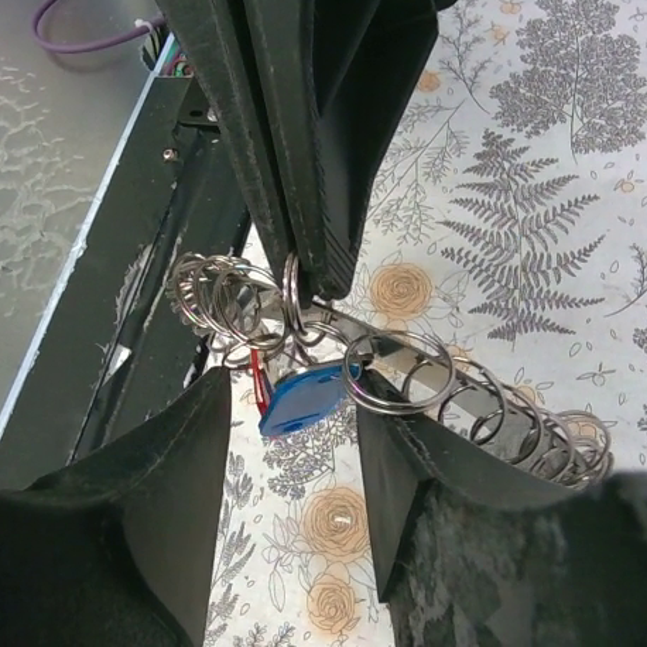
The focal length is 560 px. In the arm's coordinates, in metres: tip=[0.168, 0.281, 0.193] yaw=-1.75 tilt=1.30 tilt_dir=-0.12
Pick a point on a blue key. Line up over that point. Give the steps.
Blue key: at (308, 396)
Spot straight below the gripper: (293, 383)
Offset right in the picture ≈ 0.005 m
Offset up in the picture ≈ -0.006 m
Picture right, in the arm's axes = (cos(yaw), sin(yaw)) = (cos(-1.75), sin(-1.75)) = (-0.178, -0.984)
Picture up, in the arm's axes = (-sin(yaw), cos(yaw)) = (0.984, -0.178)
Move = offset right · picture right + offset up · picture up = 0.005 · (-0.178, -0.984) + (-0.006) · (0.984, -0.178) = (-0.007, -0.004) m
New position = tip + move = (0.168, 0.281) + (-0.007, -0.004) = (0.161, 0.277) m
Distance to move = √((-0.007)² + (-0.004)²) = 0.008 m
Lined up already (within 0.02 m)? 0.008 < 0.02, so yes
